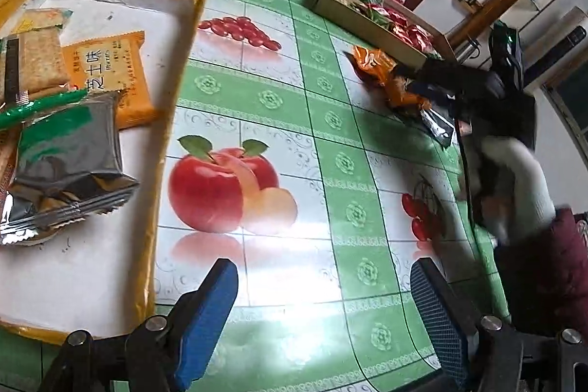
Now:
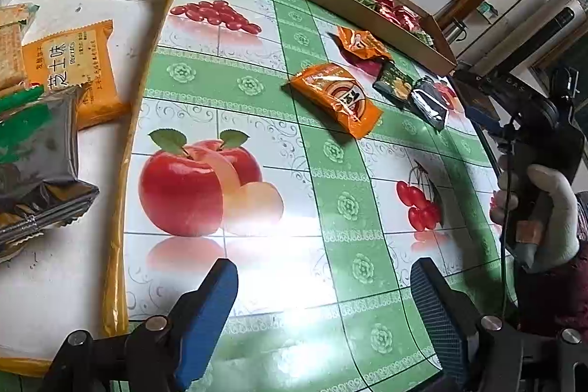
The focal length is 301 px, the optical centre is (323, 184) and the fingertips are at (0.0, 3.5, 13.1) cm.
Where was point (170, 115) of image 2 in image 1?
[197, 123]
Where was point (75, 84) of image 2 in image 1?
[114, 89]
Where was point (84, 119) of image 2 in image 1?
[120, 122]
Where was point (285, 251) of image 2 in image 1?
[297, 251]
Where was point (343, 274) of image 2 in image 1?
[349, 275]
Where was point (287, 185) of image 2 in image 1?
[301, 192]
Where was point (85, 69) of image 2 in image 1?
[120, 76]
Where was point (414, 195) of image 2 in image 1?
[419, 207]
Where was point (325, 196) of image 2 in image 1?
[335, 204]
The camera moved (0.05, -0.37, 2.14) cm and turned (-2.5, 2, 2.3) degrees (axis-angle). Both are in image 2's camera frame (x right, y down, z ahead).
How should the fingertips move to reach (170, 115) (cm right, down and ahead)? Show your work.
In image 1: (197, 123)
Lens distortion: too large to triangulate
Estimated depth ≈ 17.8 cm
Right of the camera ≈ -10.2 cm
Down from the camera ≈ -4.6 cm
Offset = (right, down, depth) - fingertips = (-10.2, -4.6, 17.8) - (0.0, 3.5, 13.1) = (-10.2, -8.1, 4.7) cm
If I closed now, would that point be between the fingertips? no
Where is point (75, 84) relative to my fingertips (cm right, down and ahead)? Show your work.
In image 1: (114, 89)
Lens distortion: too large to triangulate
Estimated depth ≈ 12.4 cm
Right of the camera ≈ -14.5 cm
Down from the camera ≈ -5.8 cm
Offset = (right, down, depth) - fingertips = (-14.5, -5.8, 12.4) - (0.0, 3.5, 13.1) = (-14.5, -9.3, -0.7) cm
If I closed now, would that point be between the fingertips? no
